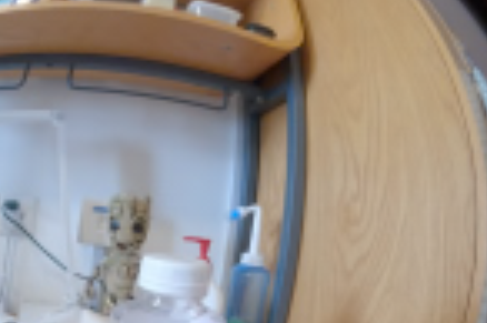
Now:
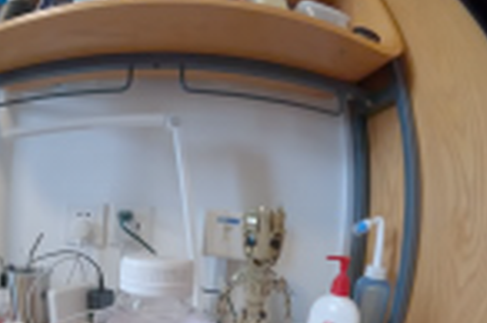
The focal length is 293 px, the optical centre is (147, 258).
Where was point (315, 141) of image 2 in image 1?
[202, 138]
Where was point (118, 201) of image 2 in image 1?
[7, 191]
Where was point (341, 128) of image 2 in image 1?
[233, 125]
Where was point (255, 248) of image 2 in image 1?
[118, 231]
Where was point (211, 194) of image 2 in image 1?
[92, 186]
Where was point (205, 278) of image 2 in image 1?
[81, 264]
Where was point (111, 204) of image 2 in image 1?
[1, 194]
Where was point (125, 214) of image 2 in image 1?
[11, 204]
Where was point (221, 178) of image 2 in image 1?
[103, 170]
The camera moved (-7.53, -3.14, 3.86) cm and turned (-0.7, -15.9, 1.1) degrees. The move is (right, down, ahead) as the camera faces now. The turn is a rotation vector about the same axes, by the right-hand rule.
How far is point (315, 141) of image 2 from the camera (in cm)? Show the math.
In image 1: (202, 138)
Lens distortion: too large to triangulate
Depth ≈ 49.5 cm
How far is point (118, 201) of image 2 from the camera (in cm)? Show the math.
In image 1: (7, 191)
Lens distortion: too large to triangulate
Depth ≈ 56.1 cm
